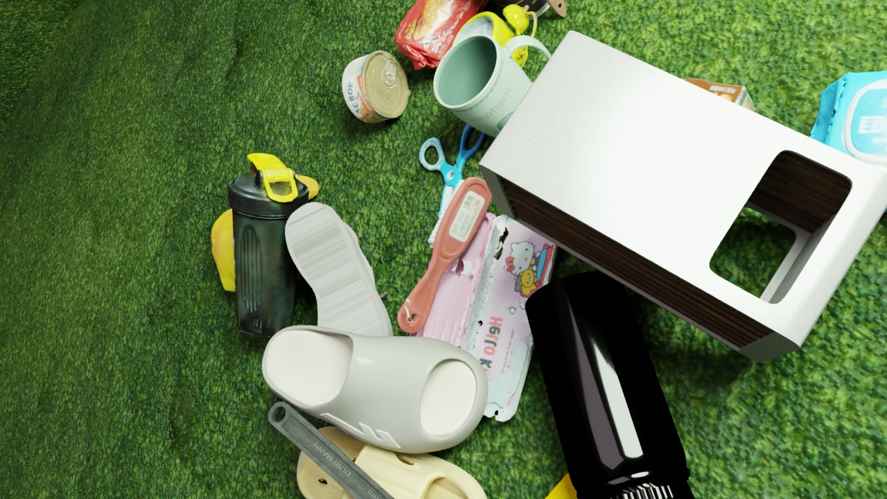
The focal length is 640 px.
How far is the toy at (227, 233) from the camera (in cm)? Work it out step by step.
Edge pixels: (315, 179), (223, 287)
Real size across the view ≈ 20.0 cm
Size in pixels = sqrt((315 - 223)^2 + (287 - 179)^2) = 142 px
Depth = focal length * real size / size in pixels = 640 * 20.0 / 142 = 90.1 cm
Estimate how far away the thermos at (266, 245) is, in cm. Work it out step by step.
Edge pixels: (276, 156), (247, 332)
Real size across the view ≈ 22.3 cm
Size in pixels = sqrt((276 - 247)^2 + (332 - 156)^2) = 178 px
Depth = focal length * real size / size in pixels = 640 * 22.3 / 178 = 80.2 cm
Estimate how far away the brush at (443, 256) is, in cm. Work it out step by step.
Edge pixels: (483, 179), (403, 331)
Real size across the view ≈ 17.5 cm
Size in pixels = sqrt((483 - 403)^2 + (331 - 179)^2) = 172 px
Depth = focal length * real size / size in pixels = 640 * 17.5 / 172 = 65.1 cm
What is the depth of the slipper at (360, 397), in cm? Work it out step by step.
Edge pixels: (262, 376), (486, 400)
Real size across the view ≈ 21.9 cm
Size in pixels = sqrt((486 - 262)^2 + (400 - 376)^2) = 225 px
Depth = focal length * real size / size in pixels = 640 * 21.9 / 225 = 62.3 cm
